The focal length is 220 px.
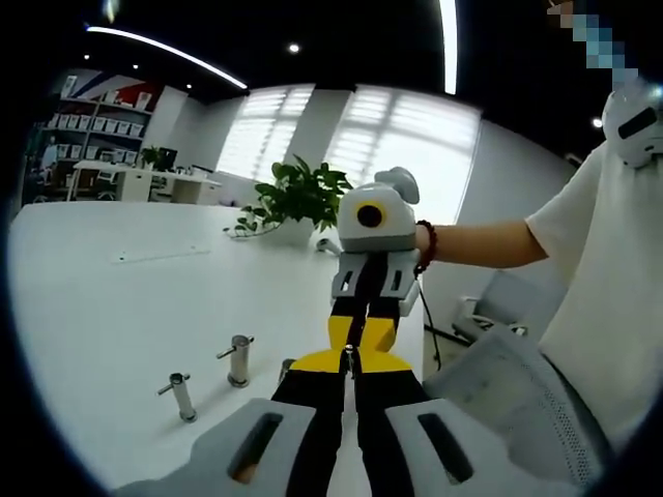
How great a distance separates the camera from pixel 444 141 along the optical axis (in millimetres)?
2105

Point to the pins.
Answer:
(181,397)

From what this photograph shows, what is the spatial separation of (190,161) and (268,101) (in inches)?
97.11

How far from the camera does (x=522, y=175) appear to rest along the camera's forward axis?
1776 mm

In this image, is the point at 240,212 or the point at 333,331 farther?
the point at 240,212

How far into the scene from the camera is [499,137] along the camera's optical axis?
1.828 m

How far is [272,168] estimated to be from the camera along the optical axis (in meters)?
0.839

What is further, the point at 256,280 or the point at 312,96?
the point at 312,96

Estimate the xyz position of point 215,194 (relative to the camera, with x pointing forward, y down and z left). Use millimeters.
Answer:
(2798, -876, 1953)

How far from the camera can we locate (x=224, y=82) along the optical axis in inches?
122.92

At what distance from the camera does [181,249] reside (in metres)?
0.445

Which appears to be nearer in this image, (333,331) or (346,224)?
(333,331)

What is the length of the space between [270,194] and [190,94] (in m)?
5.319

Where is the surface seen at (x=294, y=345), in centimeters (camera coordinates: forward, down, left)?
(30.7, 14.2, 7.8)

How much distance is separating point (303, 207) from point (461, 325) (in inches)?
55.09

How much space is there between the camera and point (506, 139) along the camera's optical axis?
1.803 meters

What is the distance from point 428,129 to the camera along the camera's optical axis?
216.0cm

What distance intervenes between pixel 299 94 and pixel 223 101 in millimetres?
2234
